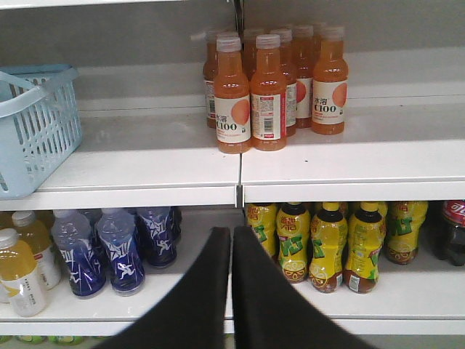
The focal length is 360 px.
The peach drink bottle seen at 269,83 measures 5.8 cm across.
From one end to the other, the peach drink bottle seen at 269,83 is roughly 19.8 cm.
